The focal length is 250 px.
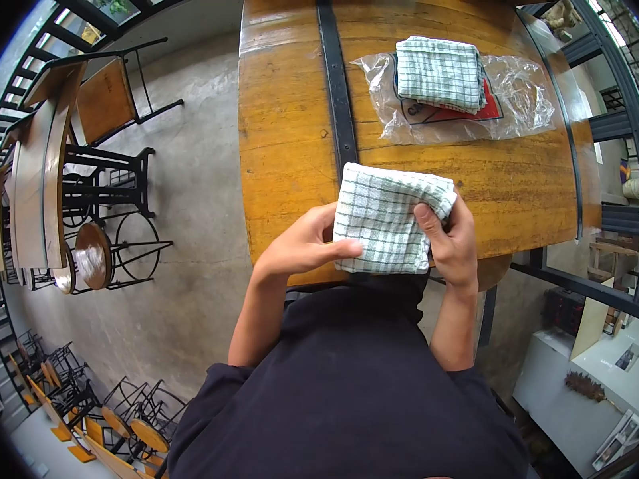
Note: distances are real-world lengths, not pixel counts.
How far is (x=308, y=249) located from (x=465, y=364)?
0.324 metres

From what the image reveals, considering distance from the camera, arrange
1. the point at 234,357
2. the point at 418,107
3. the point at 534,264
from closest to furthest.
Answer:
1. the point at 418,107
2. the point at 234,357
3. the point at 534,264

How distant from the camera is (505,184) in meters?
0.338

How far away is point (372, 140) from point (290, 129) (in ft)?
0.409

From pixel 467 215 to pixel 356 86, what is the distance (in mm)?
265

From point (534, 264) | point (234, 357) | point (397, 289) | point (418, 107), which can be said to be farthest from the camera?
point (534, 264)

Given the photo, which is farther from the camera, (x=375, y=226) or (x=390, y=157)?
(x=390, y=157)

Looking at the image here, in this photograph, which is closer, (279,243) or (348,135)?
(279,243)

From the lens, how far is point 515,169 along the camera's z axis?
1.091 feet

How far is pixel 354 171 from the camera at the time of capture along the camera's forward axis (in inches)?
9.33

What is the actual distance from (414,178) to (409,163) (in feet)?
0.483

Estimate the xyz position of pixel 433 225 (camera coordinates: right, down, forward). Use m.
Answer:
(0.115, -0.014, 0.229)

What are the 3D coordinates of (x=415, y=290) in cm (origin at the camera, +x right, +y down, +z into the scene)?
(23.8, 12.8, 57.2)

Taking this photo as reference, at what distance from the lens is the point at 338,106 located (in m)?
0.331

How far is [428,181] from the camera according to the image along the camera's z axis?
21.3cm

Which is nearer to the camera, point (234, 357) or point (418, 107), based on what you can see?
point (418, 107)

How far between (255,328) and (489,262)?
76.0cm

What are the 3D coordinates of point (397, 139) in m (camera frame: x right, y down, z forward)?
(0.114, -0.149, 0.329)

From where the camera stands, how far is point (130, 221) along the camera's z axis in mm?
1130

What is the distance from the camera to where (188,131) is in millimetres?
1111

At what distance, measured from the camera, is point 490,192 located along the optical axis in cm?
34.0

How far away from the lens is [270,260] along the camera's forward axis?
27.9cm

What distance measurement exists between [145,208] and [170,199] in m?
0.164
